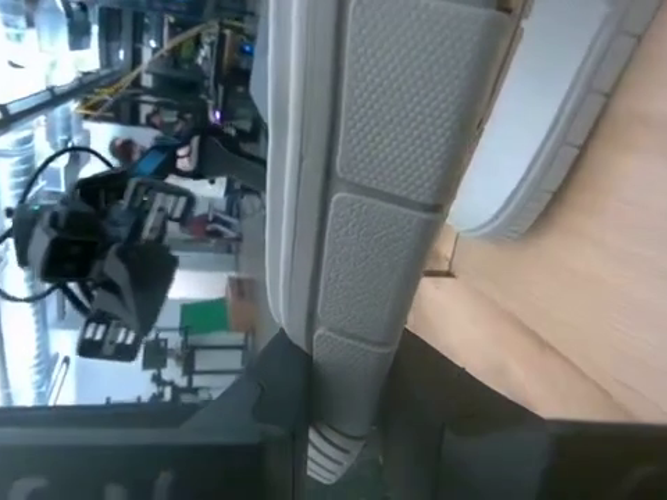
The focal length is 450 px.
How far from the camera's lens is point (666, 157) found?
203 millimetres

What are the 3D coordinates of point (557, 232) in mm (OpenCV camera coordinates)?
(121, -9, 254)

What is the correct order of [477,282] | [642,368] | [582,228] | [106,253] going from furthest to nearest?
1. [106,253]
2. [477,282]
3. [582,228]
4. [642,368]

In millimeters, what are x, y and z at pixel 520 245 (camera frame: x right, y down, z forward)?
(111, -3, 278)

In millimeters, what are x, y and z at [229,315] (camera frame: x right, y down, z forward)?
(-1594, 1011, 6796)

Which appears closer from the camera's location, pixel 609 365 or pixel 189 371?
pixel 609 365

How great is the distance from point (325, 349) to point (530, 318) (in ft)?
0.726

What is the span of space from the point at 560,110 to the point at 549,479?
221mm

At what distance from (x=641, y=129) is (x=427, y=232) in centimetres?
20.4

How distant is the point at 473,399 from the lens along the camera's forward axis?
67 millimetres

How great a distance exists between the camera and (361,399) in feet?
0.269

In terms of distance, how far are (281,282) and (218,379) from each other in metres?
7.115

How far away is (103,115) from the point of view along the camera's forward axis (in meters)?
4.681

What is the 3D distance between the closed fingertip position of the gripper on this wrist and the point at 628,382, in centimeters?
16.7

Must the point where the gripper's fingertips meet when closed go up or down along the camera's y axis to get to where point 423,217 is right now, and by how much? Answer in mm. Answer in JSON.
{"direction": "up", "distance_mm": 24}

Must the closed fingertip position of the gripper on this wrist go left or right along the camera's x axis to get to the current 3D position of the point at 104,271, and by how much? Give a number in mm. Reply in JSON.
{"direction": "left", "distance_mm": 195}

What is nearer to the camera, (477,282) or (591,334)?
(591,334)

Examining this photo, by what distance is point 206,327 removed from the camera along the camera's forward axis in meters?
6.752

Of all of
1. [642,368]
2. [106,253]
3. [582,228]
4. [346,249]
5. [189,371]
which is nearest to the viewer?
[346,249]

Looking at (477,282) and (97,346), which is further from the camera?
(97,346)

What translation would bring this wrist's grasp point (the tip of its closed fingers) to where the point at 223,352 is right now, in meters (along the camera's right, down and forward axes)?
(-1.694, 1.538, 6.637)

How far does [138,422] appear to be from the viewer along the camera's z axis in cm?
67.6

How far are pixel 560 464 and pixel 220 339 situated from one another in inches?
278.56

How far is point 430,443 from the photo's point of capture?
6.9 cm

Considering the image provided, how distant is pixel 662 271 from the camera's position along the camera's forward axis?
0.661ft

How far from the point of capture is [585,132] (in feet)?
0.769
